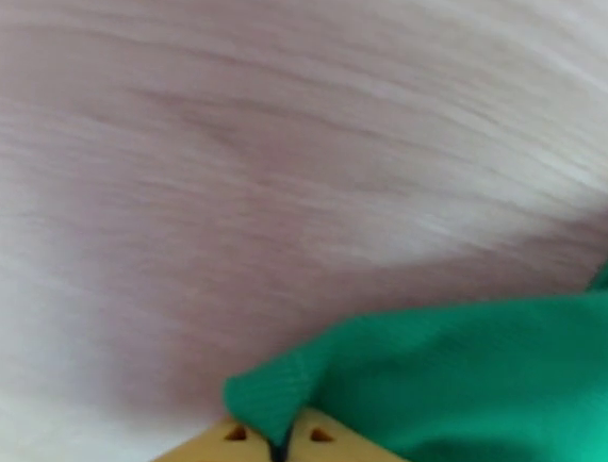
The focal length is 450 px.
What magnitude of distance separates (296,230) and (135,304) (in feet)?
0.13

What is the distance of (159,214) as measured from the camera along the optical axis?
0.292ft

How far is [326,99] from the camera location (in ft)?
0.28

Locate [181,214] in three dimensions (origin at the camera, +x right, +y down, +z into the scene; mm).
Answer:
(-25, -3, 89)

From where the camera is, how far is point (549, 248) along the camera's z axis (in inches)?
3.90

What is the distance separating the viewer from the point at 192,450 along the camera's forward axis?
0.07 metres

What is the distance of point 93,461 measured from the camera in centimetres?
10.2

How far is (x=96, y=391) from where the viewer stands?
0.318 feet

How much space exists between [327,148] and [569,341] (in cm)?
7.4

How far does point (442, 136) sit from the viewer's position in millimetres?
91

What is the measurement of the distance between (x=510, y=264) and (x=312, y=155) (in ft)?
0.18

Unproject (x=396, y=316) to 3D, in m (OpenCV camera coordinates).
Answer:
(0.021, 0.019, 0.096)

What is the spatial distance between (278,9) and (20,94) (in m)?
0.06

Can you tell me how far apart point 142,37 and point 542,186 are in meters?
0.10

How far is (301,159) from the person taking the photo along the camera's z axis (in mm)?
89

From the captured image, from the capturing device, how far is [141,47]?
81 mm

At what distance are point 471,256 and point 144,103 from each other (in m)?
0.08

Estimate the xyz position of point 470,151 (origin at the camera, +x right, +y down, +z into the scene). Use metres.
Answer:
(0.036, -0.017, 0.092)
